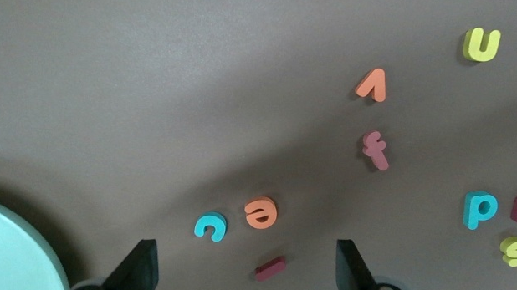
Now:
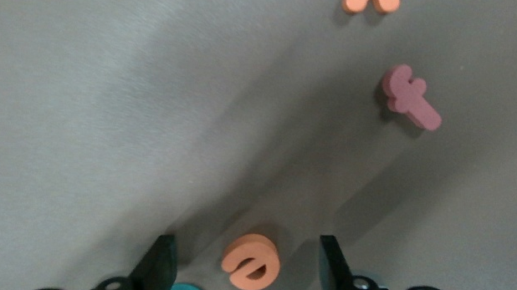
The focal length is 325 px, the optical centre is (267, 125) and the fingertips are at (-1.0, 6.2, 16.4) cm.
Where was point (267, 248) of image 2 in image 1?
[272, 206]
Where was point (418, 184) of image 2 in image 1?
[366, 198]
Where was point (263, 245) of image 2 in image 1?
[270, 203]
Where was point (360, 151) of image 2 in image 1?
[339, 170]
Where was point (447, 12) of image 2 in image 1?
[409, 110]
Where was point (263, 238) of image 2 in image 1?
[271, 200]
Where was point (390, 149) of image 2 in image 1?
[356, 174]
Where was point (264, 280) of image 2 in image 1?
[265, 224]
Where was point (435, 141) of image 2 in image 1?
[382, 177]
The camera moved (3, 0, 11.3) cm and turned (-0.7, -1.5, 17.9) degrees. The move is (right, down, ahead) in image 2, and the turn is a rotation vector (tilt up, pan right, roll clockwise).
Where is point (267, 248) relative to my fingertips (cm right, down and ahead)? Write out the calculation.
Same point in image 1: (272, 206)
Lens distortion: small
Without the rotation = (272, 206) rotated by (0.7, 1.5, -17.9) degrees = (304, 195)
Parallax in y = 195 − 248 = -53 px
Pixels from centre = 195 − 125 = 70 px
Depth = (focal length × move down − pixels from centre × move ahead) ÷ parallax = (325 × 0 − 70 × 11.3) ÷ (-53) = (0 − 791) ÷ (-53) = -791 ÷ (-53) = 14.9 cm
Right of the camera = (x − centre x) × depth ÷ focal length = (267 − 267) × 14.9 ÷ 325 = 0.0 cm
Down from the camera = (y − centre y) × depth ÷ focal length = (248 − 125) × 14.9 ÷ 325 = 5.6 cm
Offset = (right, down, depth) − fingertips = (0.0, 5.6, 14.9) − (-1.0, 6.2, 16.4) = (1.0, -0.6, -1.5) cm
Between the fingers? yes
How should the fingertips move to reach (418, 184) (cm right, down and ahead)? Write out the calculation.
Same point in image 1: (366, 198)
Lens distortion: small
Without the rotation = (366, 198) rotated by (0.7, 1.5, -17.9) degrees = (392, 159)
Parallax in x = 392 − 418 = -26 px
Pixels from centre = 392 − 267 = 125 px
Depth = (focal length × move right − pixels from centre × move ahead) ÷ parallax = (325 × 3 − 125 × 11.3) ÷ (-26) = (975 − 1412.5) ÷ (-26) = -437.5 ÷ (-26) = 16.8 cm
Right of the camera = (x − centre x) × depth ÷ focal length = (418 − 267) × 16.8 ÷ 325 = 7.8 cm
Down from the camera = (y − centre y) × depth ÷ focal length = (184 − 125) × 16.8 ÷ 325 = 3.0 cm
Offset = (right, down, depth) − fingertips = (7.8, 3.0, 16.8) − (-1.0, 6.2, 16.4) = (8.8, -3.2, 0.4) cm
Between the fingers? no
